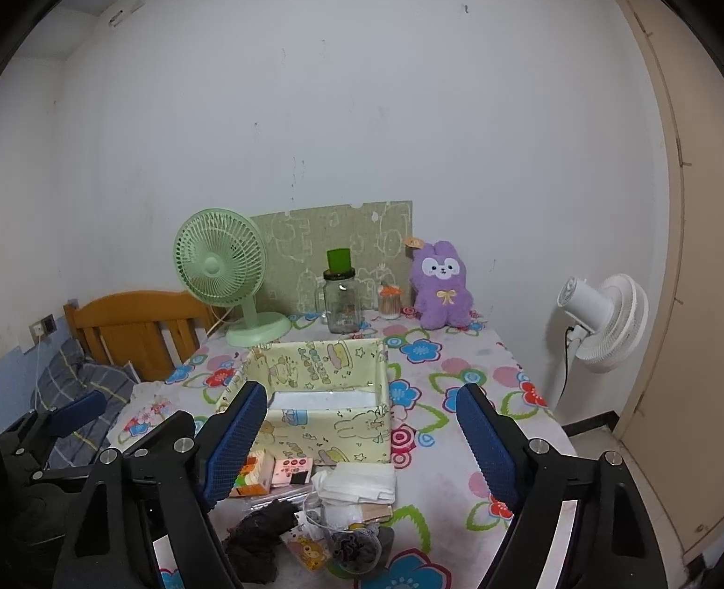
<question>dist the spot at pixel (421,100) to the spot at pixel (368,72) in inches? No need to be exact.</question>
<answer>6 inches</answer>
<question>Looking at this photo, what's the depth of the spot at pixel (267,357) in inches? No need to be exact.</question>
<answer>17 inches</answer>
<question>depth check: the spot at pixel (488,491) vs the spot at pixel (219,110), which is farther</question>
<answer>the spot at pixel (219,110)</answer>
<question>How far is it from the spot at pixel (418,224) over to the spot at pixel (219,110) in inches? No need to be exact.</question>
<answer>26 inches</answer>
